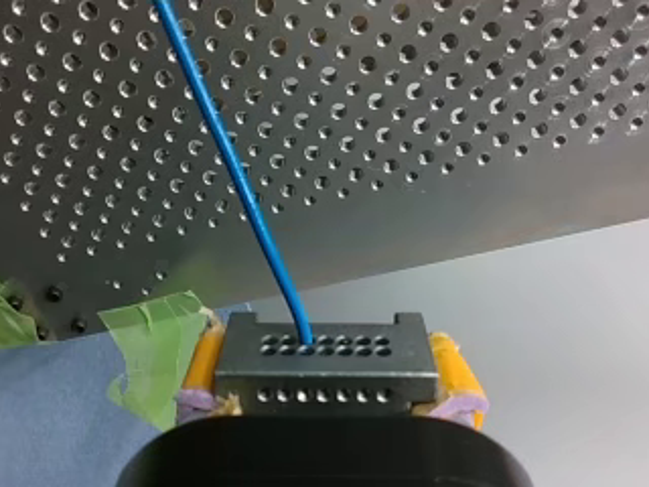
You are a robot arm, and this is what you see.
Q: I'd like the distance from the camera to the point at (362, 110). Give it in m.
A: Estimated at 0.323 metres.
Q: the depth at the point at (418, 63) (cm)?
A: Somewhere near 30.8 centimetres.
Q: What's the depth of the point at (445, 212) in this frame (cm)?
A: Around 36.5 centimetres.
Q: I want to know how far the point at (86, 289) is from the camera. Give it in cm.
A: 39.9 centimetres from the camera.
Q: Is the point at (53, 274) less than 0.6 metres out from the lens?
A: Yep
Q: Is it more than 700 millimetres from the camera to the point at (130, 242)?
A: Nope
